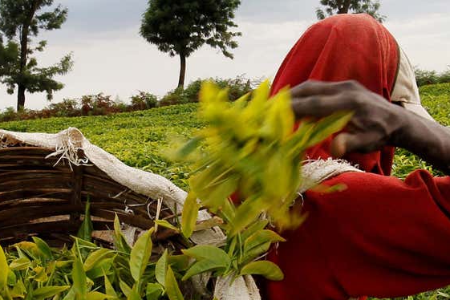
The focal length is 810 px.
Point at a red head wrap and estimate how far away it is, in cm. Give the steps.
Pixel: (344, 64)
Opposite edges: (331, 16), (371, 170)
Apparent size = √((371 - 331)² + (170 - 16)²) = 159 px
True size ≈ 25.6 cm
Distance = focal length · true size / apparent size = 810 · 25.6 / 159 = 130.4 cm
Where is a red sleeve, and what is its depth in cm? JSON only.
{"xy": [420, 233], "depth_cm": 111.3}
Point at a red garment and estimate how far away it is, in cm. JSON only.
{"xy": [363, 264], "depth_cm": 118.1}
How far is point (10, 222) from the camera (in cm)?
171.8
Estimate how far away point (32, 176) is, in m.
1.648
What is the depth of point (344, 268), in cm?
119.0
